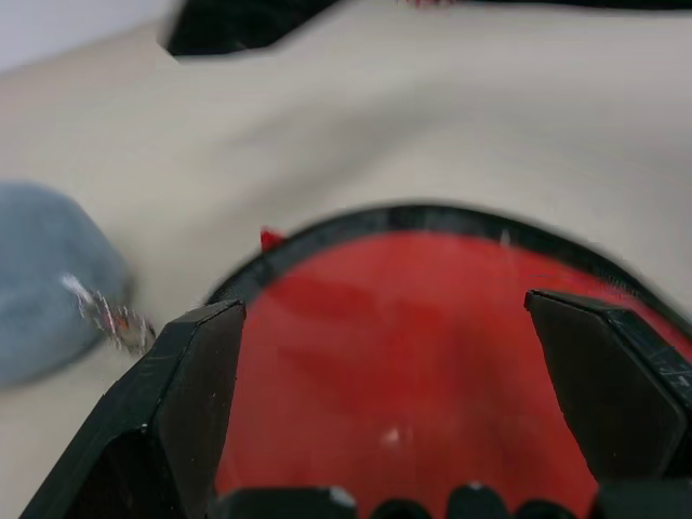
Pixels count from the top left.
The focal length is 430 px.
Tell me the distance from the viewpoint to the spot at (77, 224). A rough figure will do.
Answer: 17 cm
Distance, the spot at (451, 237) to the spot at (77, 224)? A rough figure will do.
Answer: 16 cm
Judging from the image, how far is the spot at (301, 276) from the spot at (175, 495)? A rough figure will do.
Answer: 12 cm
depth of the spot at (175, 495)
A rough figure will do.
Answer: 6 cm
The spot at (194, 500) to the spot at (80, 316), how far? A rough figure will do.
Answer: 13 cm
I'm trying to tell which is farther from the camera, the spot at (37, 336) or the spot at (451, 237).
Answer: the spot at (451, 237)
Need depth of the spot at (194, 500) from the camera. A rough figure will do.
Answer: 7 cm
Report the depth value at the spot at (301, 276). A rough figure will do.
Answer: 18 cm
